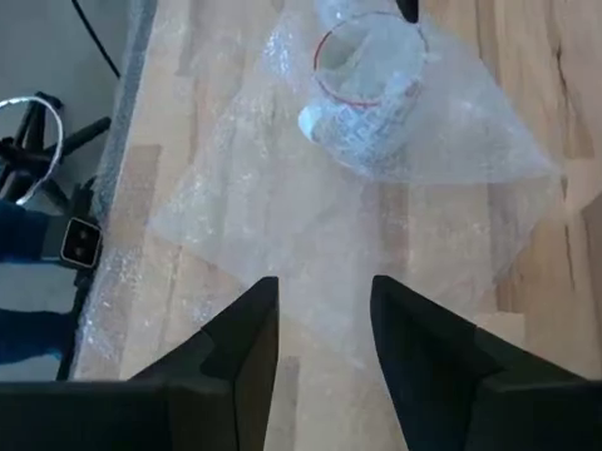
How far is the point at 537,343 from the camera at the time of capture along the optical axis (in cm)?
31.7

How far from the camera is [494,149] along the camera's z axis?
373 mm

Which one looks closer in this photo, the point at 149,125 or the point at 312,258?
the point at 312,258

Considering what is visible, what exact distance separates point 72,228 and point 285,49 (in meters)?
0.299

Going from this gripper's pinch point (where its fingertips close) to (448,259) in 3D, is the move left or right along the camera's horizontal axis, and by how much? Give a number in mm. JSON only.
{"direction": "right", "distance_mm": 118}

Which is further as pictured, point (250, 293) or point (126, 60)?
point (126, 60)

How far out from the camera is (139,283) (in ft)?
1.327

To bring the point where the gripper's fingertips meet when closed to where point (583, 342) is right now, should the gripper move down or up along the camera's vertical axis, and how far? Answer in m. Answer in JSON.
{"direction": "down", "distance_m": 0.070}

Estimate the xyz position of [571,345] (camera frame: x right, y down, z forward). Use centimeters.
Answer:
(20.5, 9.1, 31.2)

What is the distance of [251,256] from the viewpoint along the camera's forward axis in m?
0.389

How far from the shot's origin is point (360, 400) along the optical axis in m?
0.329

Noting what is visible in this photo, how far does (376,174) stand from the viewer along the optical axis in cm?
38.9

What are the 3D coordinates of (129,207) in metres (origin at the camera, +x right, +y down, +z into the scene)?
(-0.187, -0.020, 0.438)

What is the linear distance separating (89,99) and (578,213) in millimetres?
1683

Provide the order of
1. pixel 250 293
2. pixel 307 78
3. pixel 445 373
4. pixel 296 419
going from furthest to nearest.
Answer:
pixel 307 78, pixel 296 419, pixel 250 293, pixel 445 373

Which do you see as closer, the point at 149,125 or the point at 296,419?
the point at 296,419

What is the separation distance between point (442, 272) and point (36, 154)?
1.479m

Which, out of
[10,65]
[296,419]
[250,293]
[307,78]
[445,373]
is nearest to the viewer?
[445,373]

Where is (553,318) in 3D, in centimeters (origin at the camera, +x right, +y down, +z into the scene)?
(19.7, 7.3, 32.0)

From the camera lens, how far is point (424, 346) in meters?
0.074

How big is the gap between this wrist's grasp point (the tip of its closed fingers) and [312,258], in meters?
0.267

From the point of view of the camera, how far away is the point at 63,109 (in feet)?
5.142

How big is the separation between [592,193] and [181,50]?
0.461 m

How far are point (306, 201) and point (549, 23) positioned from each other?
29.5 centimetres

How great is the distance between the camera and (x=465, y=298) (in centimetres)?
33.8

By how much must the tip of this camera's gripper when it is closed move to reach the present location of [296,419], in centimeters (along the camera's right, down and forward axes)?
(-1.1, 14.1, 22.4)

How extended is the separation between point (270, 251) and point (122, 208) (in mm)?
180
